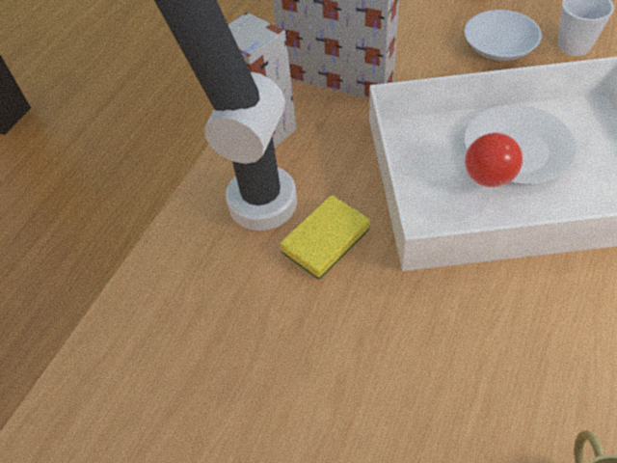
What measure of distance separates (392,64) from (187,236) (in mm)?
448

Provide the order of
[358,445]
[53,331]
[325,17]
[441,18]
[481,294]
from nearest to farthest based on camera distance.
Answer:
[358,445], [481,294], [325,17], [441,18], [53,331]

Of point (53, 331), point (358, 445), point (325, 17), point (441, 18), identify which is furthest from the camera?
point (53, 331)

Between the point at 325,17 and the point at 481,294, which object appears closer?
the point at 481,294

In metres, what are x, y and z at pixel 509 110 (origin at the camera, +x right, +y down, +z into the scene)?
(0.324, -0.195, 0.996)

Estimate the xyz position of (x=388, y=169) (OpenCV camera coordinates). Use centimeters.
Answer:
(11.4, -8.9, 88.2)

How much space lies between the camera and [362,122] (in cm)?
103.1

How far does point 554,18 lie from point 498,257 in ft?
1.859

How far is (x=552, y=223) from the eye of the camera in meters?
0.798

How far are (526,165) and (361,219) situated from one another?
279 mm

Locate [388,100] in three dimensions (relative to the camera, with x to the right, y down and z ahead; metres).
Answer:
(0.128, -0.211, 0.996)

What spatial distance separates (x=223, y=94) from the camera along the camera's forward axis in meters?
0.731

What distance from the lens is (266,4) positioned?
247.7cm

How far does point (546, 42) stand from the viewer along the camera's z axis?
1.119 metres

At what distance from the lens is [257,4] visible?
8.139 ft

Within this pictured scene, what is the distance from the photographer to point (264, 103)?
77.1cm

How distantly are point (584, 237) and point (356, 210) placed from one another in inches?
12.28

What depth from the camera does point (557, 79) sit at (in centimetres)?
99.4

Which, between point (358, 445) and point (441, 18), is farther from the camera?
point (441, 18)

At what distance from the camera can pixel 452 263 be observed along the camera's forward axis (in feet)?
2.804

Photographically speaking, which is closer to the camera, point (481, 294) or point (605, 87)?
point (481, 294)

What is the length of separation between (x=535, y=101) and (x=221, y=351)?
2.154 ft

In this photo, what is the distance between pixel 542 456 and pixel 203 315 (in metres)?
0.452
